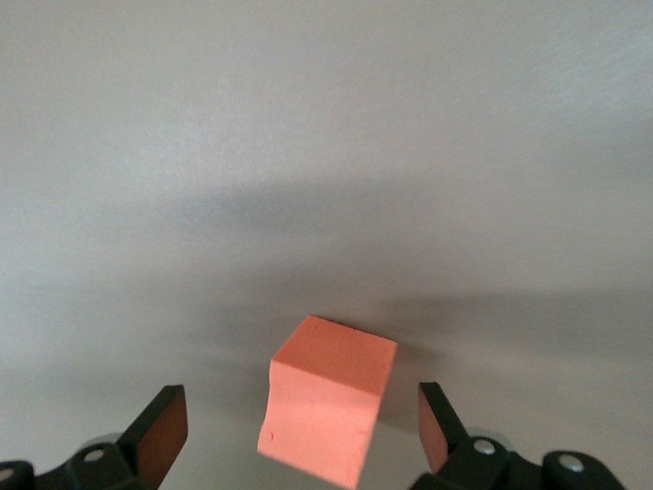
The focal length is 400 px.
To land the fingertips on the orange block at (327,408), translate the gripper 1 cm right, 3 cm down and 3 cm forward.
